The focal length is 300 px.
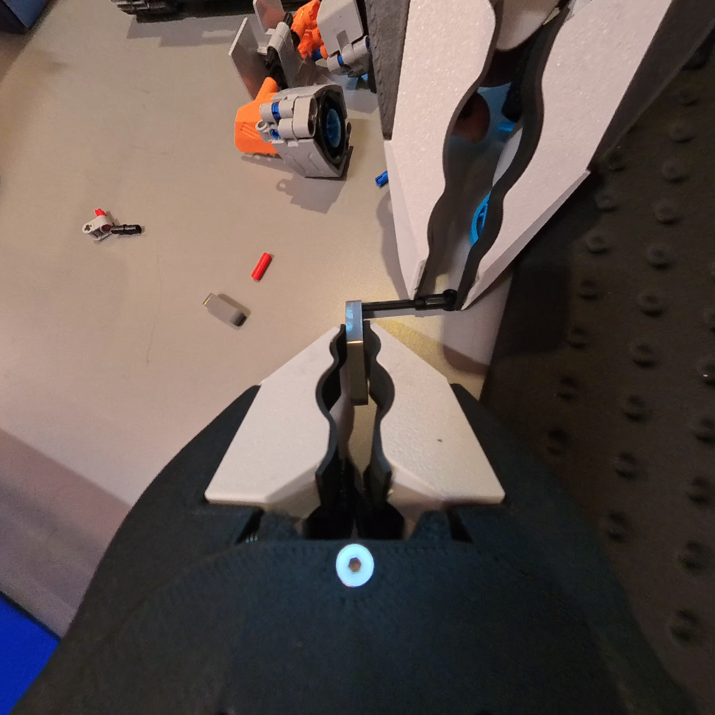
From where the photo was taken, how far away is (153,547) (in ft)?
0.181

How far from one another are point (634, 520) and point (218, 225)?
23.9cm

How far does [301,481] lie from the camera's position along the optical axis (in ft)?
0.219

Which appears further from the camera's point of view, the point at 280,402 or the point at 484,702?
the point at 280,402

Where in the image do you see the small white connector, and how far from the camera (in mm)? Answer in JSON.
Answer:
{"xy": [98, 224], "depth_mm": 180}

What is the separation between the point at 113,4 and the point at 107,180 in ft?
0.566

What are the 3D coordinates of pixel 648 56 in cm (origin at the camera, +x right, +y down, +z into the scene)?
(8.0, -8.2, 8.2)

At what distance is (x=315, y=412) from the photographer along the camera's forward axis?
84 mm

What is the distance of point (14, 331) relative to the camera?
0.178m

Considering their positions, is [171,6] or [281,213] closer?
[281,213]

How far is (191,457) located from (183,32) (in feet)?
1.041

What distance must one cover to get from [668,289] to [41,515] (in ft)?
1.005

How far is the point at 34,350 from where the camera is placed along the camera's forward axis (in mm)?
174

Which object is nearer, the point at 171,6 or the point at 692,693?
the point at 692,693

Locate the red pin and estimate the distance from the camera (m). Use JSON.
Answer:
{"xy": [261, 266], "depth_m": 0.165}

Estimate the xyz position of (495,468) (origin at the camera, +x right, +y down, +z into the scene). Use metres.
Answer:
(0.032, 0.026, 0.069)

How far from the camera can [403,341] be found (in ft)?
0.496

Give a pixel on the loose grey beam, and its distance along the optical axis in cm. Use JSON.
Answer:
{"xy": [226, 309], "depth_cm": 15.8}

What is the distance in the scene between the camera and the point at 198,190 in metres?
0.187

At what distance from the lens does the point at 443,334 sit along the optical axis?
0.149 metres
